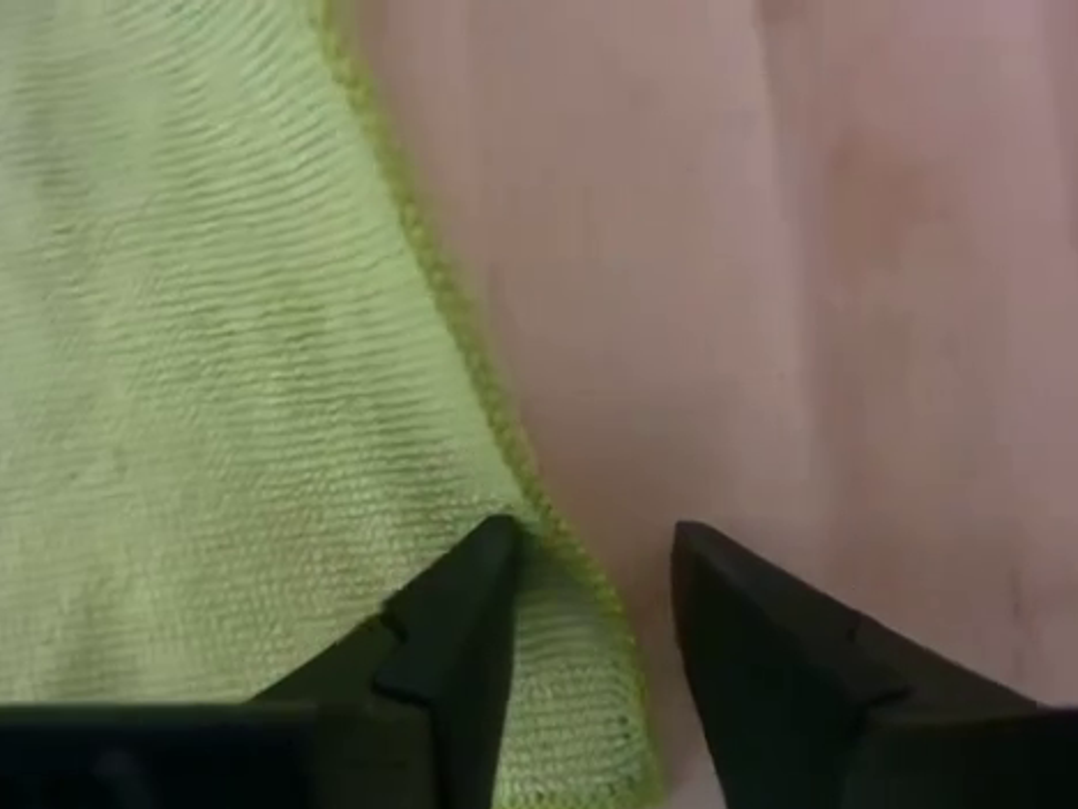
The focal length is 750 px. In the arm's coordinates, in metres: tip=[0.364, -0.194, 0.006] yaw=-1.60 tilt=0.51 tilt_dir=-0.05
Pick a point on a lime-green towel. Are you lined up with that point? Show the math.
Lime-green towel: at (148, 436)
Spot straight below the gripper: (596, 552)
Gap right in the image ≈ -0.065 m
Gap up in the image ≈ 0.017 m
Image right, in the arm's axes = (cos(yaw), sin(yaw)) = (cos(-1.60), sin(-1.60)) = (-0.029, -1.000)
Image up, in the arm's axes = (-sin(yaw), cos(yaw)) = (1.000, -0.029)
Move = gap right · image right + gap up · image up = -0.065 · (-0.029, -1.000) + 0.017 · (1.000, -0.029) = (0.019, 0.065) m
Target = tip + move = (0.364, -0.194) + (0.019, 0.065) = (0.383, -0.129) m
Length of the move = √(0.019² + 0.065²) = 0.068 m
Lined up (within 0.02 m)? 0.068 ≥ 0.02, so no
